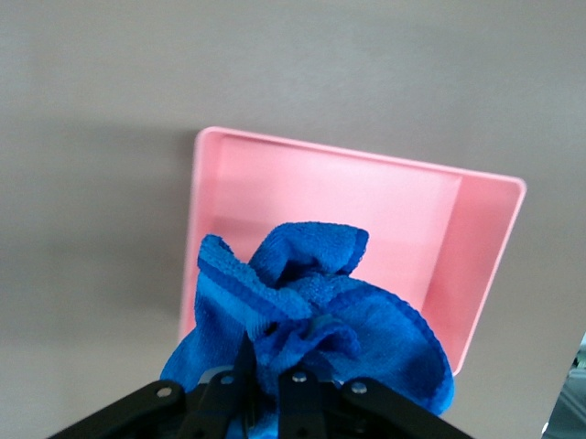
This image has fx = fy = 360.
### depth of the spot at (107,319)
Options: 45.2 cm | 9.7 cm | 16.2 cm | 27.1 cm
45.2 cm

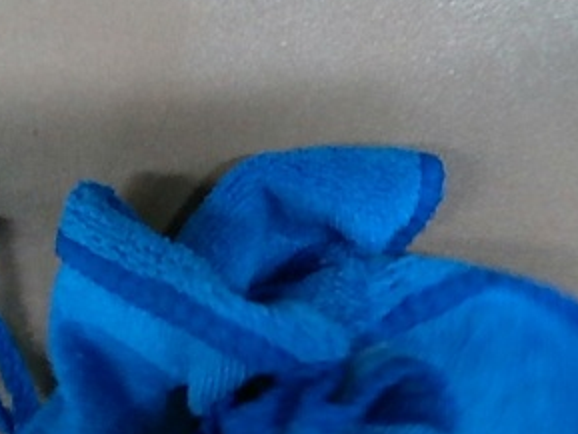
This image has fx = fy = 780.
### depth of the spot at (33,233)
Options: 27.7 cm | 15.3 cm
15.3 cm

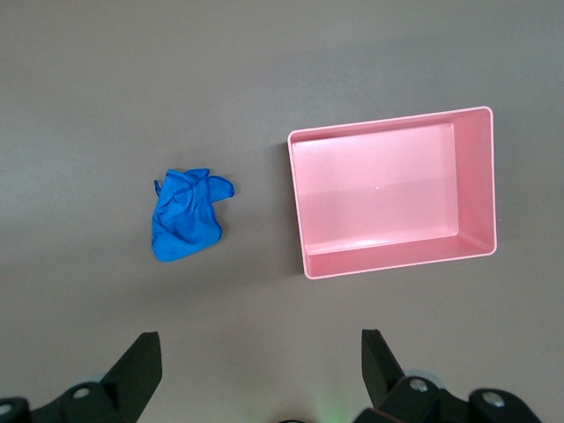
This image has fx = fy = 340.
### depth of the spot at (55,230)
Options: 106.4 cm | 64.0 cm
64.0 cm

